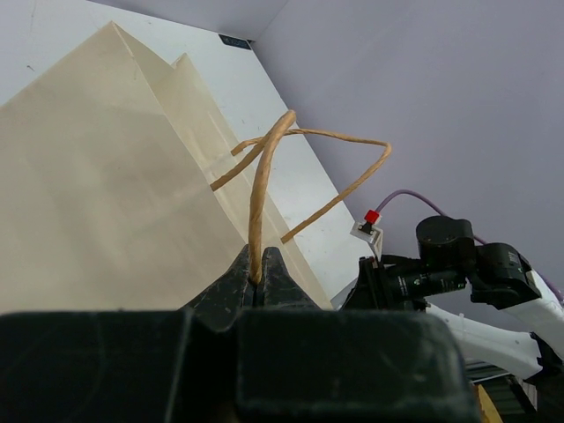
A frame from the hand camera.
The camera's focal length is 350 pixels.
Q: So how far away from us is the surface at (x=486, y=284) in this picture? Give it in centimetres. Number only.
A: 46
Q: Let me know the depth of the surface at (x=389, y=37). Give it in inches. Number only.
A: 31
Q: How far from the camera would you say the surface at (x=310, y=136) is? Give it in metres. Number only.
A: 0.96
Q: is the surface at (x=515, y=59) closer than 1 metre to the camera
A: yes
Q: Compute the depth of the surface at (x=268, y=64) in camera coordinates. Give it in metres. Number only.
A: 0.99
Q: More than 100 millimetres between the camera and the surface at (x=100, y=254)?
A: yes
